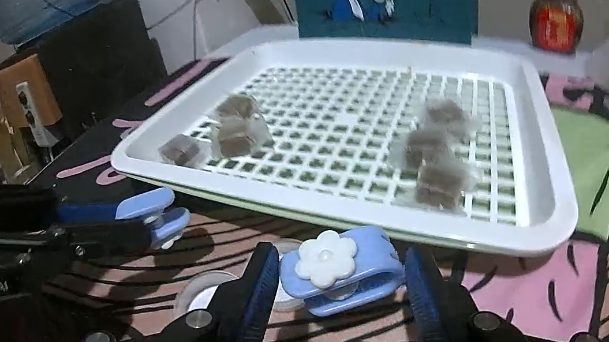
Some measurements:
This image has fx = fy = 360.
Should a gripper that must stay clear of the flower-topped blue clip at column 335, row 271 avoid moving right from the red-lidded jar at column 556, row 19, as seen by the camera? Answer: no
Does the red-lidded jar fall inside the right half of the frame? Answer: yes
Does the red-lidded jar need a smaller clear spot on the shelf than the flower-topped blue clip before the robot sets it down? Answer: no
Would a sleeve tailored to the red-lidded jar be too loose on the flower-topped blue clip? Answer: yes
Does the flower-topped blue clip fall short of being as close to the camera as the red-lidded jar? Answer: no
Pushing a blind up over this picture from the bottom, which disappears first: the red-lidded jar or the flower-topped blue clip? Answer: the flower-topped blue clip
